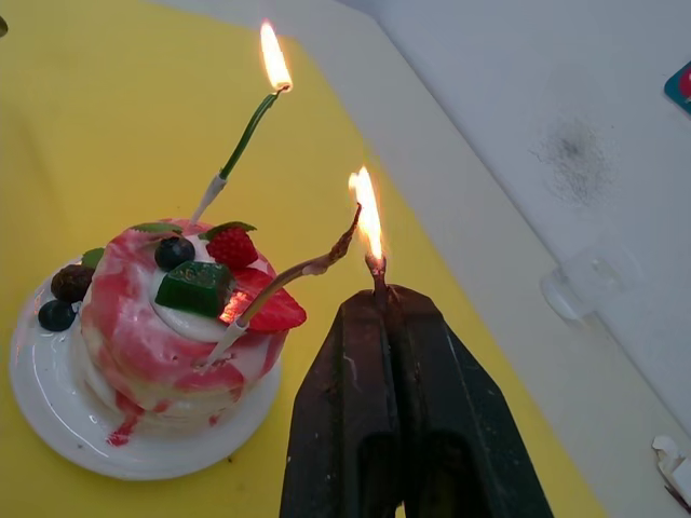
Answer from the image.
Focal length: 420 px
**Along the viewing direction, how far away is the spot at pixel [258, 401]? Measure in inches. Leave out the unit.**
8.4

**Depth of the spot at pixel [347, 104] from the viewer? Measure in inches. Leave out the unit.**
20.7

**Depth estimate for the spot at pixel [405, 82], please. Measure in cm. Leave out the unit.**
70.3

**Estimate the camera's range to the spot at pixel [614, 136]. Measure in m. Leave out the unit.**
0.569

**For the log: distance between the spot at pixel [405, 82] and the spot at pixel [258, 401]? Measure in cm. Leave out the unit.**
62.7

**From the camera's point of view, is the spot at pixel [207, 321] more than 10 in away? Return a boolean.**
false

